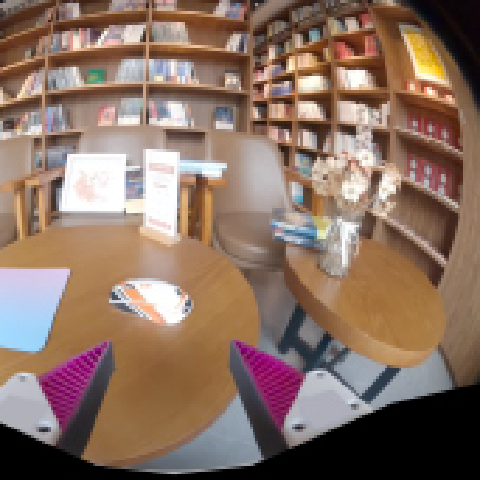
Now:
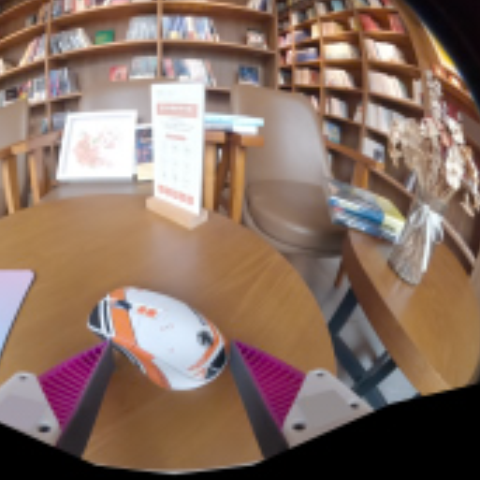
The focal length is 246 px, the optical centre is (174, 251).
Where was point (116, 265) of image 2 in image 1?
[123, 265]
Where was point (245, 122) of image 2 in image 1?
[212, 167]
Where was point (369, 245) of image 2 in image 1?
[304, 254]
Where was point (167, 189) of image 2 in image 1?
[153, 220]
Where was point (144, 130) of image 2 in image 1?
[132, 172]
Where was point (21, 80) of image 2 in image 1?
[18, 111]
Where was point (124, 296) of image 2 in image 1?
[133, 277]
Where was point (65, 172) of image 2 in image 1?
[67, 205]
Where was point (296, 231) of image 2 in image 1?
[252, 251]
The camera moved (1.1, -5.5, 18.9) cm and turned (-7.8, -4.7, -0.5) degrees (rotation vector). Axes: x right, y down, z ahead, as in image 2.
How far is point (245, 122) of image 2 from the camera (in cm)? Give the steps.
Same point in image 1: (212, 167)
Lens distortion: too large to triangulate
Depth by eye ≈ 58.4 cm
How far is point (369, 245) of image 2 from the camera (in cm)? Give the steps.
Same point in image 1: (304, 254)
Lens distortion: too large to triangulate
Depth by eye ≈ 34.5 cm
